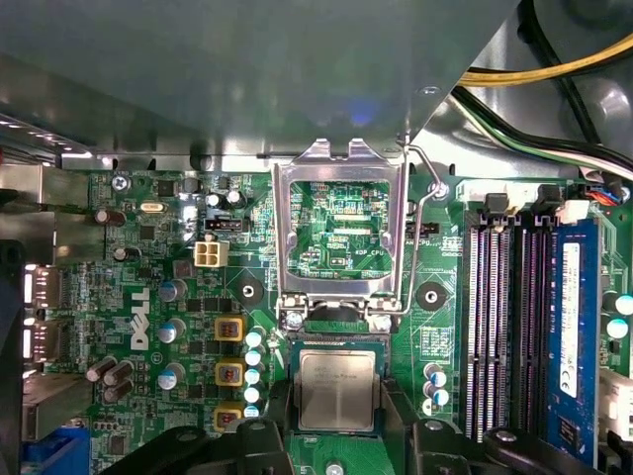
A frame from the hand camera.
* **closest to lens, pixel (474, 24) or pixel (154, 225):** Pixel (474, 24).
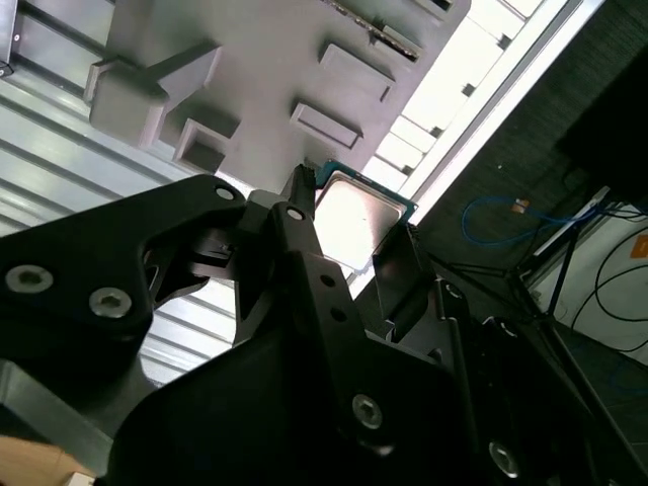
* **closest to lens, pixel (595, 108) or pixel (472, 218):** Pixel (595, 108).
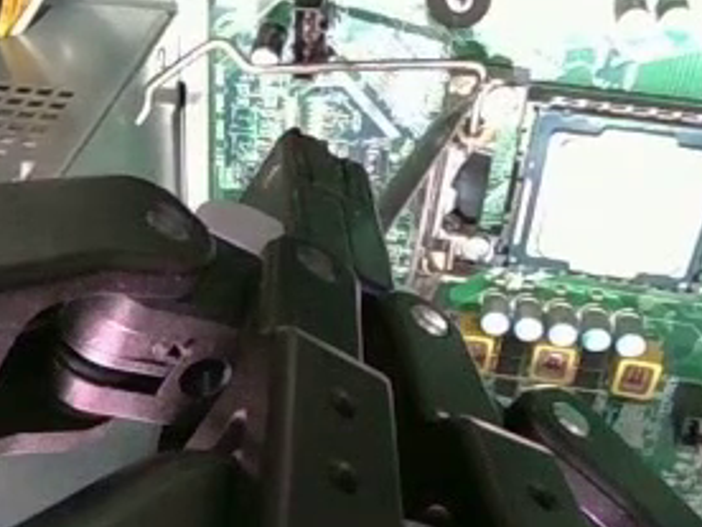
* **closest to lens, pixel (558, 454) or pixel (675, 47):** Pixel (558, 454).
